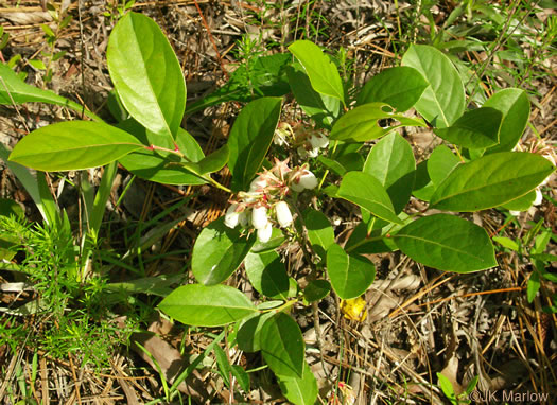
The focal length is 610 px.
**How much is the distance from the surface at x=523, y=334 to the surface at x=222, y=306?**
8.4 inches

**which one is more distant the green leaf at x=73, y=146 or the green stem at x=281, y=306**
The green stem

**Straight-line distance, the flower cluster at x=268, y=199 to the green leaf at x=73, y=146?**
3.5 inches

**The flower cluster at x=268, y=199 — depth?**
10.9 inches

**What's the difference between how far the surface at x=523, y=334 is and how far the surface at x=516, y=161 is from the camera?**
5.6 inches

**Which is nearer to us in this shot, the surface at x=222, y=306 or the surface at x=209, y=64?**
The surface at x=222, y=306

